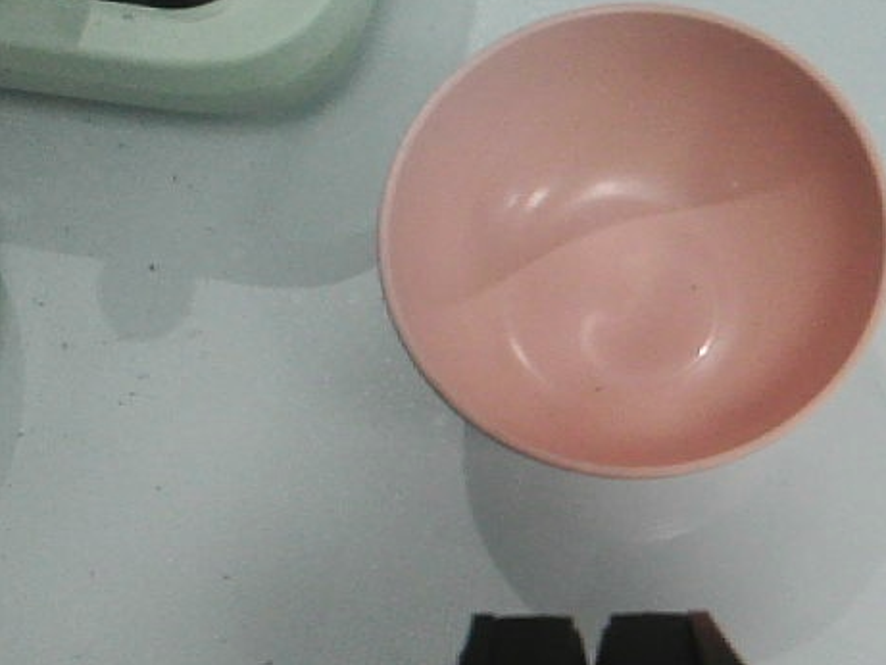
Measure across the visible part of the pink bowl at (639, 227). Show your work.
True span ≈ 12.6 cm
Edges: (464, 69), (805, 410)
Span in the image = sqrt((805 - 464)^2 + (410 - 69)^2) = 482 px
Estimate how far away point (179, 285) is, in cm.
31.2
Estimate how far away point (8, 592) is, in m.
0.287
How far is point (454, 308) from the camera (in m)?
0.253
